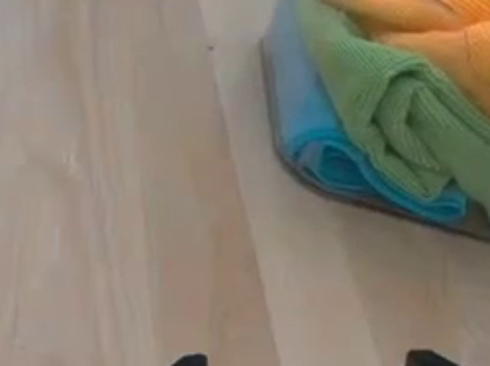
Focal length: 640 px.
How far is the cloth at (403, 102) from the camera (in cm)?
26.8
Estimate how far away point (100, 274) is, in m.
0.23
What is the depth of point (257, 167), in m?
0.31
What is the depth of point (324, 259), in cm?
28.4
